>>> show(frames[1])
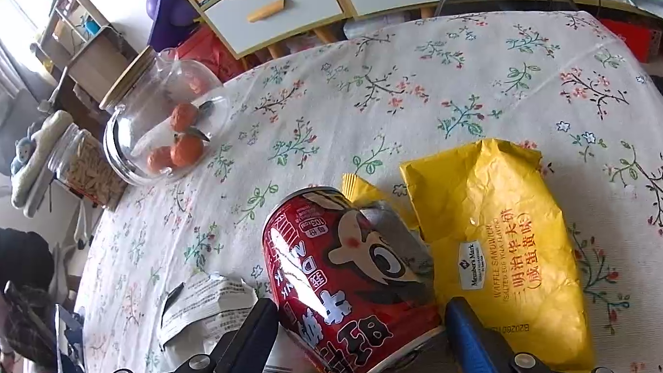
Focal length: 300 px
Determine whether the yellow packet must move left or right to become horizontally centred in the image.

Left.

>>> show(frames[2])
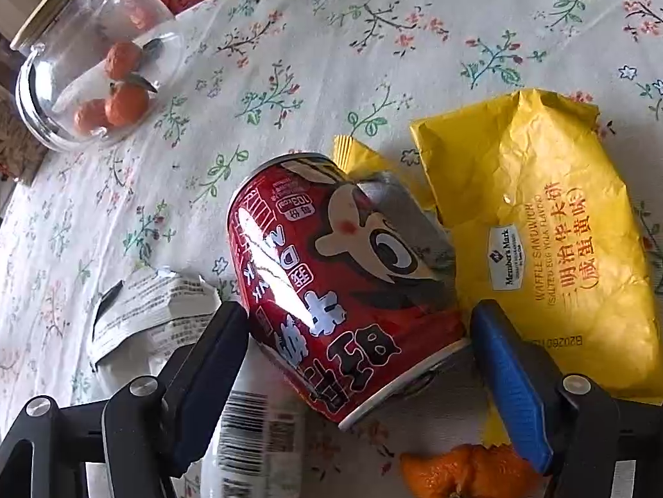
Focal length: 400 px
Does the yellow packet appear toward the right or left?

Right.

